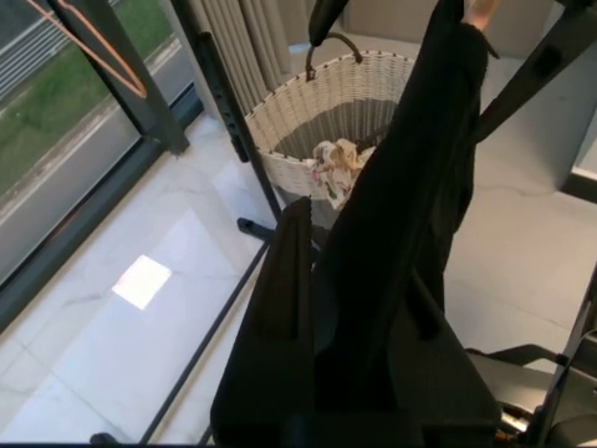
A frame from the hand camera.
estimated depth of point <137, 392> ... 116.3 cm.
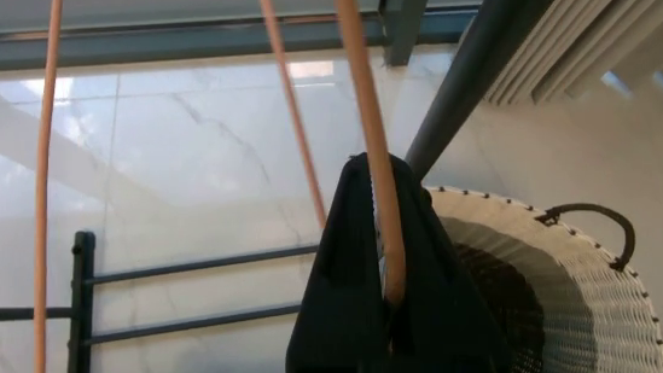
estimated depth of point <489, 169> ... 122.6 cm.
